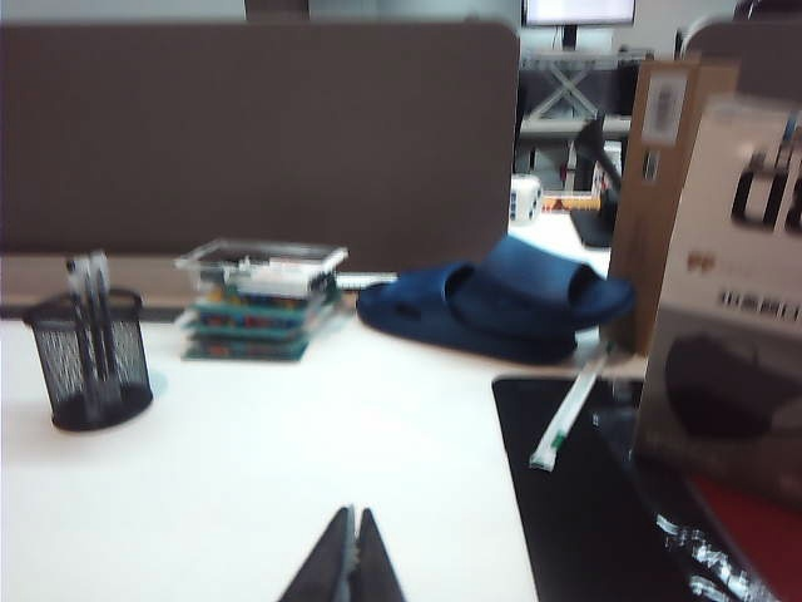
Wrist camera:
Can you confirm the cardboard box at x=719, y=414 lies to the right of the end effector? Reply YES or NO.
YES

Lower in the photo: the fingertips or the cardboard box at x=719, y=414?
the fingertips

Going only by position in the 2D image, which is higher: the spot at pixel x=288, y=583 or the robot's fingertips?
the robot's fingertips

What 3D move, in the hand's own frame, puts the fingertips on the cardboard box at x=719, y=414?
right 22.2 cm, down 19.7 cm and forward 24.2 cm

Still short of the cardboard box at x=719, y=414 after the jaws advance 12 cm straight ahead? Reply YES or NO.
YES

